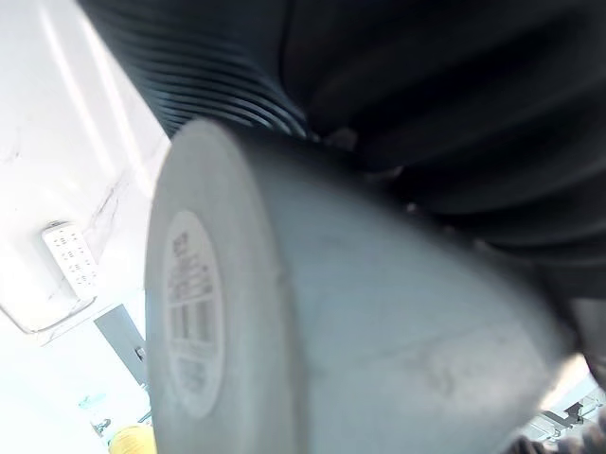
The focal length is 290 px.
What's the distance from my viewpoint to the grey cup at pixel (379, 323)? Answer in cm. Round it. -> Approximately 5 cm.
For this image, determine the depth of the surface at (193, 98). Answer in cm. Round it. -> Approximately 8 cm.
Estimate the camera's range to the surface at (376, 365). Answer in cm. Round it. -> Approximately 5 cm.
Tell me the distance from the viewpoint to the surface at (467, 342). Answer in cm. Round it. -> Approximately 6 cm.
